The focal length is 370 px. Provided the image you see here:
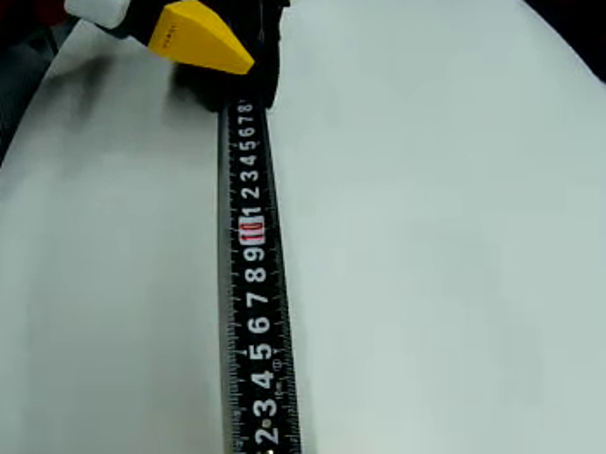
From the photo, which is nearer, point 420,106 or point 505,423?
point 505,423

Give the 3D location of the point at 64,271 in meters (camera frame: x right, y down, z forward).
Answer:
(-0.111, 0.017, 0.145)

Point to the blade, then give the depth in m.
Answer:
(254, 304), 0.121 m

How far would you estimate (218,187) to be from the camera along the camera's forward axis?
0.534 feet

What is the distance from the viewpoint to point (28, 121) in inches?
7.88

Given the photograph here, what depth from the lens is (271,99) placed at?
0.196 meters

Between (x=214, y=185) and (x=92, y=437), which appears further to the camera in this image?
(x=214, y=185)

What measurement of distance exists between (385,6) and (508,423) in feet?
1.064

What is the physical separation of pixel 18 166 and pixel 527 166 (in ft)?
1.035

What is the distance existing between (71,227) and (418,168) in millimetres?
179

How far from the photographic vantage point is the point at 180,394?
0.401ft

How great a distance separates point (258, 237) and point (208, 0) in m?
0.137

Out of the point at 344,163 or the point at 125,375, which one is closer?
the point at 125,375

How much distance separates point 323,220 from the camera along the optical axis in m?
0.164

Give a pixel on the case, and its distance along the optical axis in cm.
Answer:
(244, 2), 17.0 cm

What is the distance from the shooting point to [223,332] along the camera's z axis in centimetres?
12.6

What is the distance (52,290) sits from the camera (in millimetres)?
139

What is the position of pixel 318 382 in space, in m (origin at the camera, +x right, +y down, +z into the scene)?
(0.007, 0.058, 0.129)

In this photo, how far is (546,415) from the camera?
0.125 m
